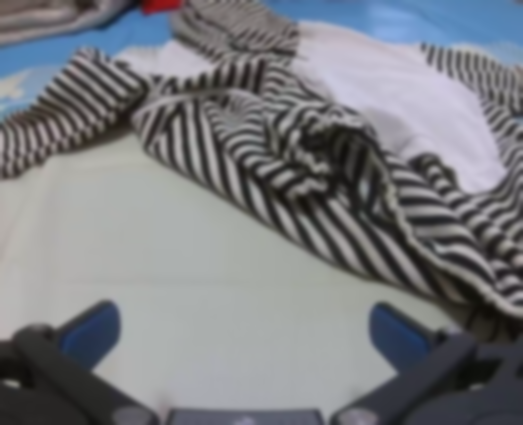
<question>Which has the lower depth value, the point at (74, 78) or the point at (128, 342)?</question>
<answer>The point at (128, 342).</answer>
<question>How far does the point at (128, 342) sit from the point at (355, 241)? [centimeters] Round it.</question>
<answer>Roughly 18 centimetres.</answer>
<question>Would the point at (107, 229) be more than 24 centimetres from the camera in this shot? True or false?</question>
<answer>True.</answer>
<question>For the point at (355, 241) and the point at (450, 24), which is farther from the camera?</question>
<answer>The point at (450, 24).</answer>
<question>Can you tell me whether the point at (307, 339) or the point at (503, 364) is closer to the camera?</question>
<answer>The point at (503, 364).</answer>
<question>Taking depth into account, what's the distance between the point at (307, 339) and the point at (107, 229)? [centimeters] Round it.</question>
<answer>Roughly 20 centimetres.</answer>
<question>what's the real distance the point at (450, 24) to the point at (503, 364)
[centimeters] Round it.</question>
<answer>Roughly 86 centimetres.</answer>
